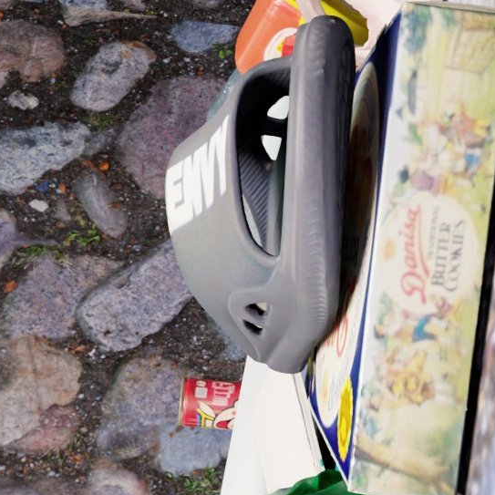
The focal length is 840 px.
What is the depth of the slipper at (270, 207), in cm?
40.8
